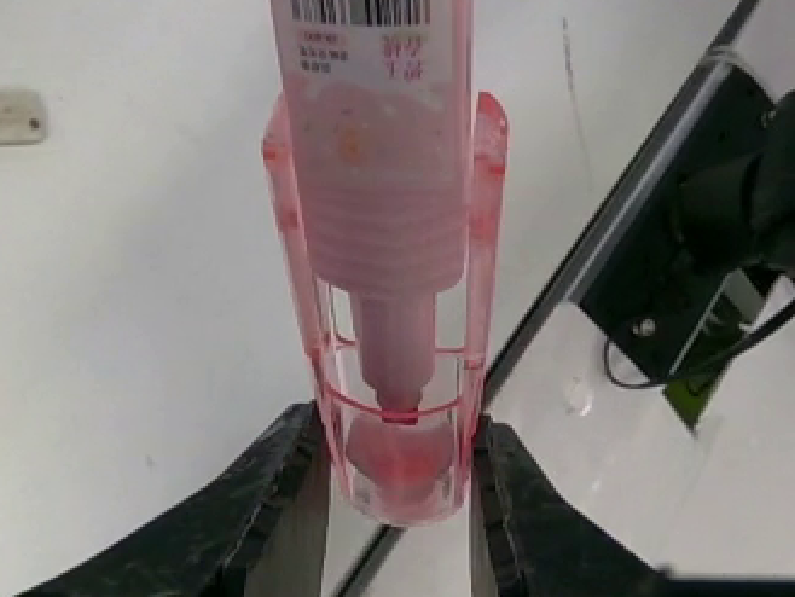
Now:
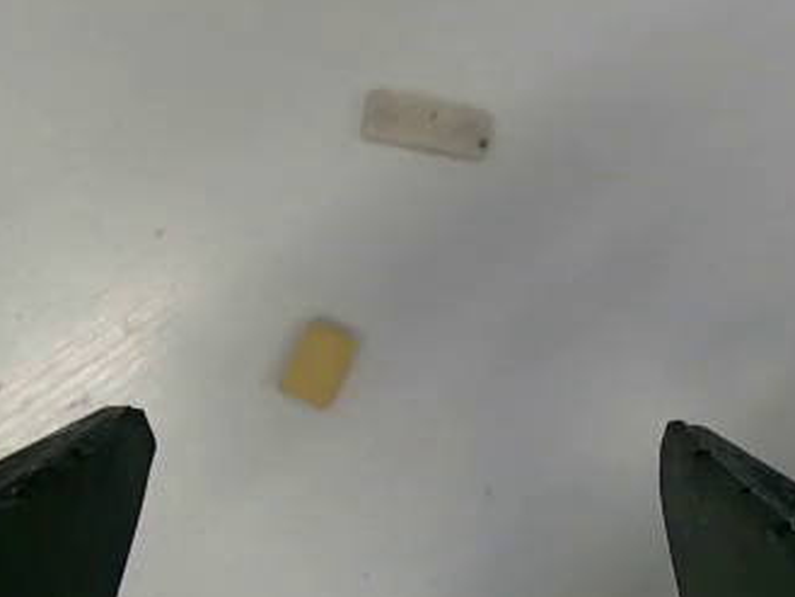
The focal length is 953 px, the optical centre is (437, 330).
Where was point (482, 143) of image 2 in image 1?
[33, 124]
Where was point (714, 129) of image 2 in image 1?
[266, 59]
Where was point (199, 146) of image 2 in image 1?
out of view
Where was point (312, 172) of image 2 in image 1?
out of view
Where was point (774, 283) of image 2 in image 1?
hidden
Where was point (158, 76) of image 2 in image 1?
out of view
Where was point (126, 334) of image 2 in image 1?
out of view
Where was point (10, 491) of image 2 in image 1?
on the gripper
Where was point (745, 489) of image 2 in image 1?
on the gripper
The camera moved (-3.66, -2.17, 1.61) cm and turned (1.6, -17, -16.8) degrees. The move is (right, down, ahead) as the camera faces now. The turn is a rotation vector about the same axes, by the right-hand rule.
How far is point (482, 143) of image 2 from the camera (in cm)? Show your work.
Same point in image 1: (33, 124)
Lens distortion: small
Corrected for the turn = (33, 124) rotated by (-1.6, 17, 16.8) degrees = (401, 103)
Disparity in x = 401 − 482 = -81 px
Pixels from centre = 401 − 437 = -36 px
Depth = (focal length × move right − pixels from centre × move ahead) ÷ disparity = (953 × (-3.66) − (-36) × 1.61) ÷ (-81) = (-3487.98 − (-57.96)) ÷ (-81) = -3430.02 ÷ (-81) = 42.3 cm
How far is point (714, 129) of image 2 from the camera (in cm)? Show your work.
Same point in image 1: (266, 59)
Lens distortion: small
Corrected for the turn = (266, 59) rotated by (-1.6, 17, 16.8) degrees = (629, 90)
Disparity in x = 629 − 714 = -85 px
Pixels from centre = 629 − 437 = 192 px
Depth = (focal length × move right − pixels from centre × move ahead) ÷ disparity = (953 × (-3.66) − 192 × 1.61) ÷ (-85) = (-3487.98 − 309.12) ÷ (-85) = -3797.1 ÷ (-85) = 44.7 cm
